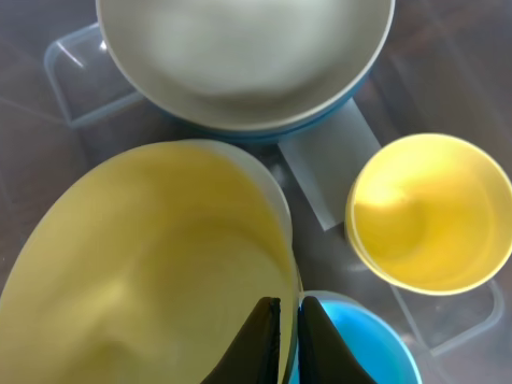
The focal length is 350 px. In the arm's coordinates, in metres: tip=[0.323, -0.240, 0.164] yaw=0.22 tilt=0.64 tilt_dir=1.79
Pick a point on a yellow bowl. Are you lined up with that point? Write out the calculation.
Yellow bowl: pixel (432, 213)
Going straight down, the gripper lands at: (277, 278)
Error right in the picture ≈ 0.100 m
Error up in the picture ≈ 0.044 m
Picture right, in the arm's axes = (cos(yaw), sin(yaw)) = (cos(0.22), sin(0.22)) = (0.976, 0.218)
Picture up, in the arm's axes = (-sin(yaw), cos(yaw)) = (-0.218, 0.976)
Move = error right × picture right + error up × picture up = 0.100 × (0.976, 0.218) + 0.044 × (-0.218, 0.976) = (0.088, 0.065) m
Target = tip + move = (0.323, -0.240) + (0.088, 0.065) = (0.411, -0.175) m
Distance to move = √(0.088² + 0.065²) = 0.109 m
Lined up (within 0.02 m)? 0.109 ≥ 0.02, so no
